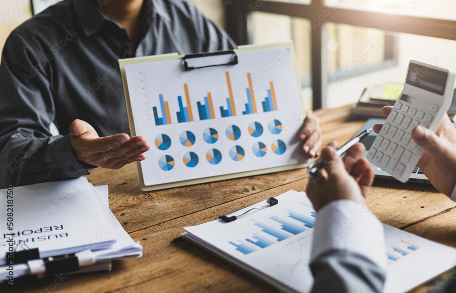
1. Does the clipboard at pixel 215,114 measure less than 52 cm from side to side?
yes
2. Range to the clipboard at pixel 215,114?
114 cm
